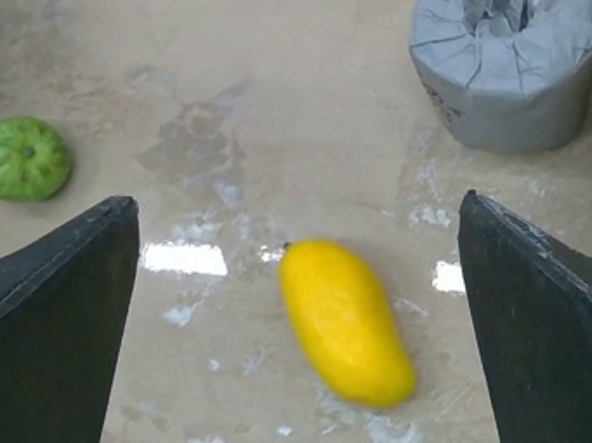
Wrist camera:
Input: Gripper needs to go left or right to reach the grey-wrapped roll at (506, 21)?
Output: right
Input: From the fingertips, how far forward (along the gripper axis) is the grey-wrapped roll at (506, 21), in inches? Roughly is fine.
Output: approx. 9in
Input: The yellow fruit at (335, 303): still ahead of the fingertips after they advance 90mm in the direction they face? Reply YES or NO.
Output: YES
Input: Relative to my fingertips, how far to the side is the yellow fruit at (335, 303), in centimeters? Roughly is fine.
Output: right by 2cm
